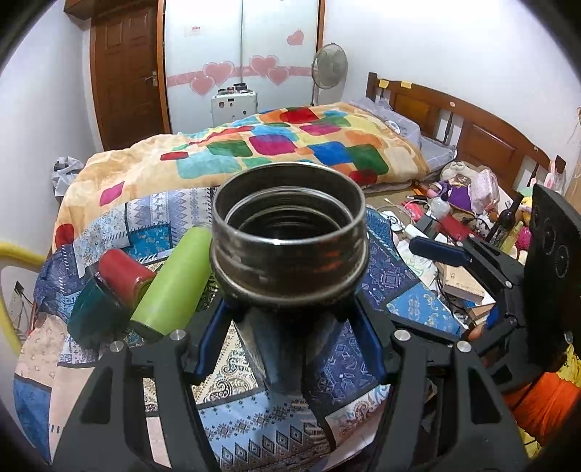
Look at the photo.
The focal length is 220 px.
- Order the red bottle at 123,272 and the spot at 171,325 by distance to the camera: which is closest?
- the spot at 171,325
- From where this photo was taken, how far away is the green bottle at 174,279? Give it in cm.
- roughly 22.5cm
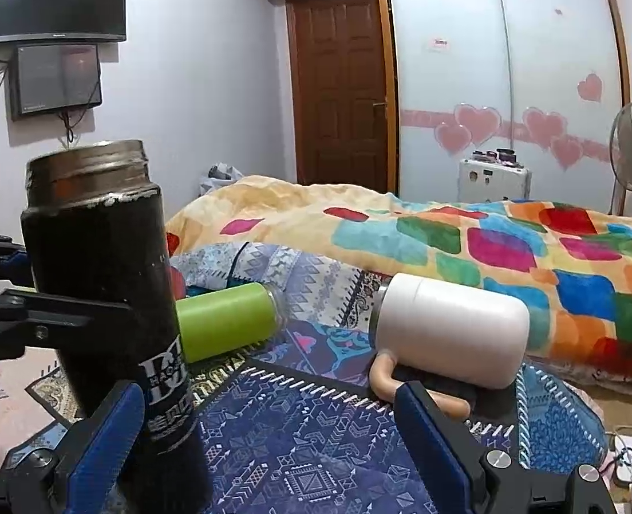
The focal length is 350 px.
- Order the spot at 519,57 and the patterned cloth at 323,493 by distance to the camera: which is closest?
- the patterned cloth at 323,493
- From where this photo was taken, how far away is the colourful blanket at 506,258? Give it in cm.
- roughly 66.7cm
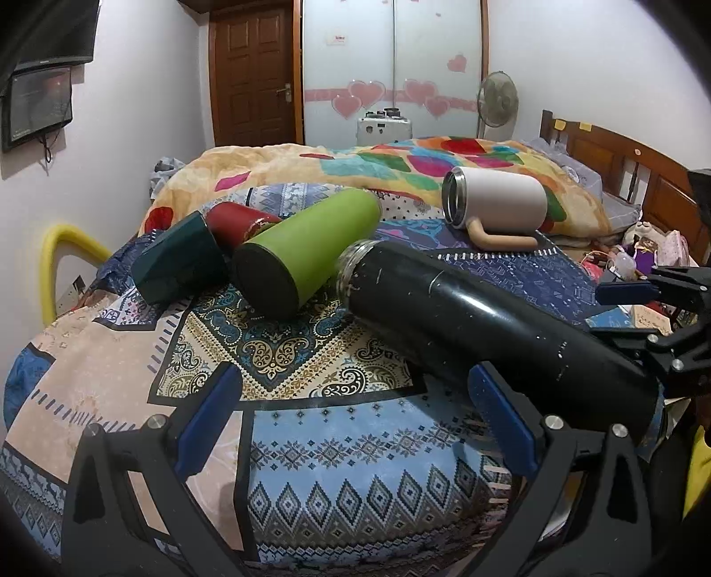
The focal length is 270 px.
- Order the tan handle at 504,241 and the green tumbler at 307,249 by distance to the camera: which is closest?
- the green tumbler
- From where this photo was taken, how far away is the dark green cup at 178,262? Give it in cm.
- roughly 20.3cm
